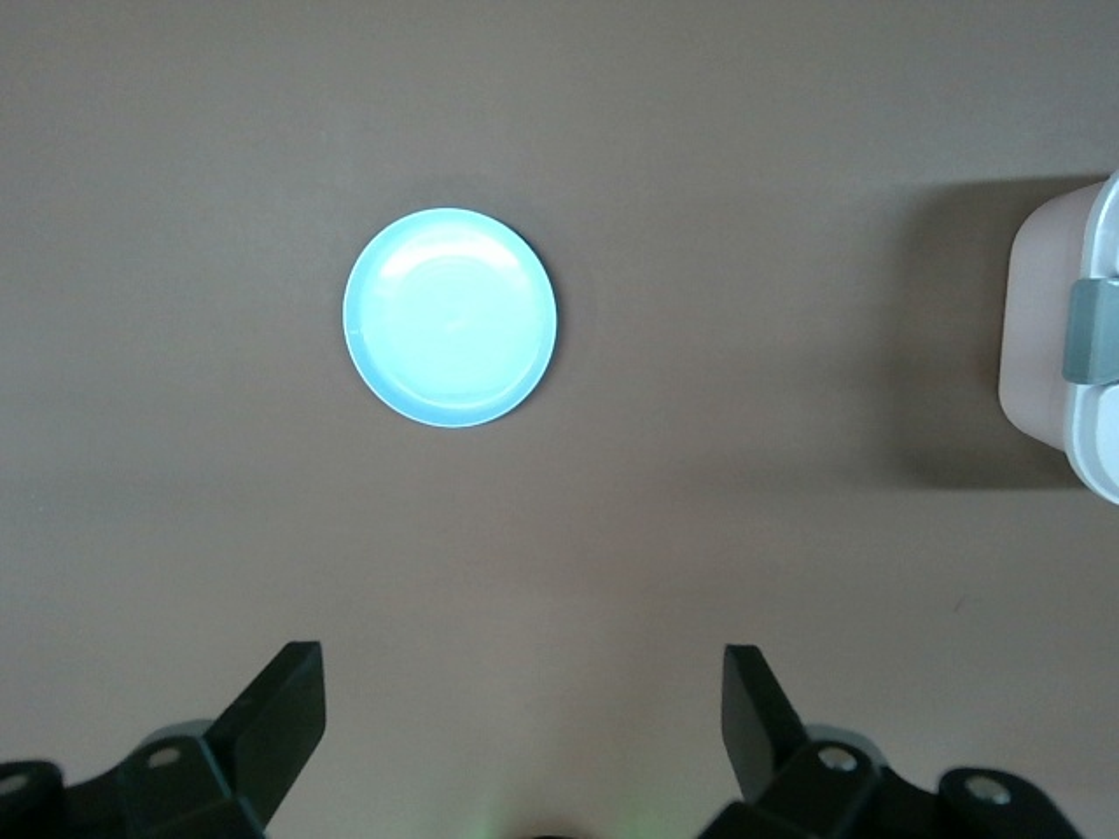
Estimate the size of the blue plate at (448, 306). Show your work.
Physical size ≈ 18.7 cm
Edge pixels: (449, 208), (449, 427)
Apparent size = 427 - 208 = 219 px
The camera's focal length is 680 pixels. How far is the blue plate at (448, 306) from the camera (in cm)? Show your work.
Distance = focal length · physical size / apparent size = 680 · 18.7 / 219 = 58.1 cm
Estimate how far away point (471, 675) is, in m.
0.66
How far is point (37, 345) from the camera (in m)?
0.63
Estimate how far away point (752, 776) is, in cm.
12.7
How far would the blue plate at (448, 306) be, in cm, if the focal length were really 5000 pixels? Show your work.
Distance = focal length · physical size / apparent size = 5000 · 18.7 / 219 = 426.9 cm
